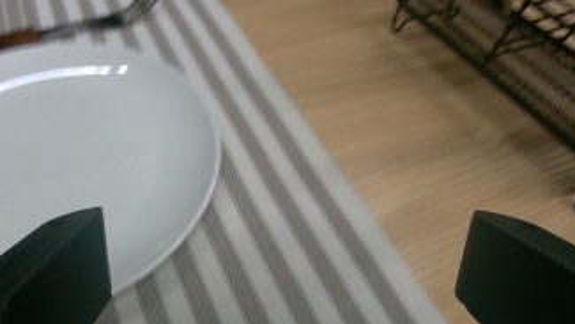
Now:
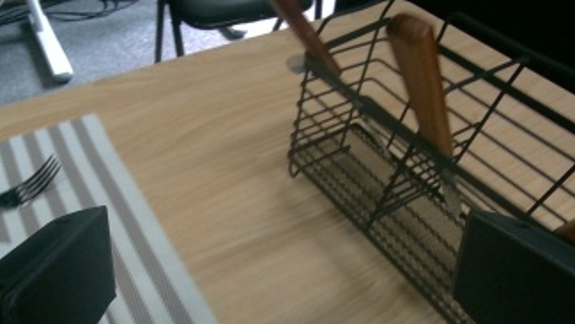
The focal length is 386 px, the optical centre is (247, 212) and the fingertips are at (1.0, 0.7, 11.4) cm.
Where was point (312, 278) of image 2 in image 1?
[415, 117]
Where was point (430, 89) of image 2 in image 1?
out of view
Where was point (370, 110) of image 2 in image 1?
out of view
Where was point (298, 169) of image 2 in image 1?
[406, 18]
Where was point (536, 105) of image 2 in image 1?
out of view
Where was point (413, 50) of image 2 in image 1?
out of view
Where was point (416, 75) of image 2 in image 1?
out of view
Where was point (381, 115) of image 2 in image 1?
out of view
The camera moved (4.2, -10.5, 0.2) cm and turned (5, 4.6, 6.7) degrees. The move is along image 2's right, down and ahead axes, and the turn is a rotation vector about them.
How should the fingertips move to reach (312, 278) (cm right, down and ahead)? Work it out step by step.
Match in image 1: (415, 117)
Lens distortion: small
Corrected for the turn = (415, 117) rotated by (-5, -4.6, -6.7) degrees = (367, 138)
Parallax in y = 138 − 278 = -140 px
Pixels from centre = 138 − 212 = -74 px
Depth = (focal length × move down − pixels from centre × move ahead) ÷ parallax = (386 × (-10.5) − (-74) × 0.2) ÷ (-140) = (-4053 − (-14.8)) ÷ (-140) = -4038.2 ÷ (-140) = 28.8 cm
Right of the camera = (x − centre x) × depth ÷ focal length = (312 − 247) × 28.8 ÷ 386 = 4.8 cm
Down from the camera = (y − centre y) × depth ÷ focal length = (278 − 212) × 28.8 ÷ 386 = 4.9 cm
From the fingertips = (right, down, depth) − fingertips = (4.8, 4.9, 28.8) − (1.0, 0.7, 11.4) = (3.8, 4.2, 17.4) cm
Between the fingers? no
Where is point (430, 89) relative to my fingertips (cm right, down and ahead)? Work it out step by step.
Match in image 1: out of view, so can't triangulate
Depth ≈ 15.1 cm
Right of the camera = (x − centre x) × depth ÷ focal length = (430 − 247) × 15.1 ÷ 386 = 7.2 cm
Down from the camera = (y − centre y) × depth ÷ focal length = (89 − 212) × 15.1 ÷ 386 = -4.8 cm
From the fingertips = (right, down, depth) − fingertips = (7.2, -4.8, 15.1) − (1.0, 0.7, 11.4) = (6.2, -5.5, 3.7) cm
Between the fingers? no
